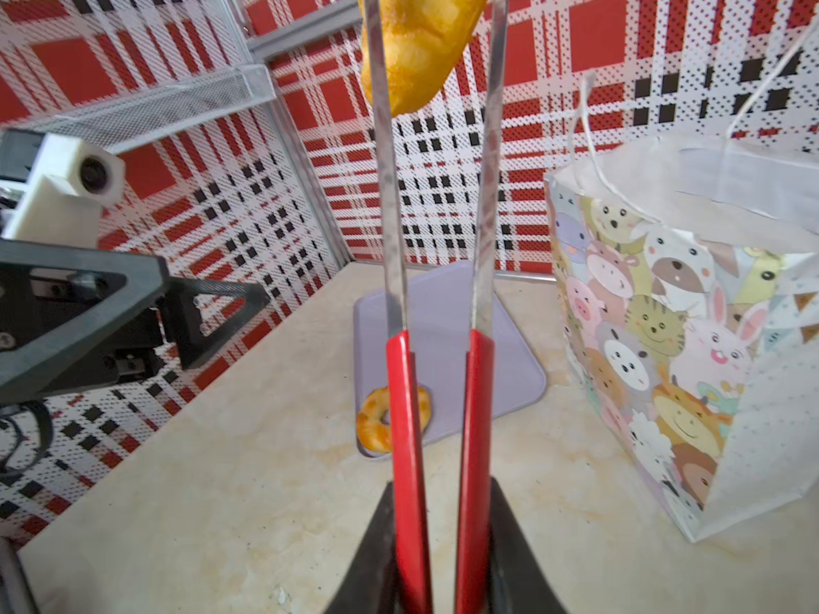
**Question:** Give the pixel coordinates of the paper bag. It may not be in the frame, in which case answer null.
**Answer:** 694,337

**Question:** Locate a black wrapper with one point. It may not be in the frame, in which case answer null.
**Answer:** null

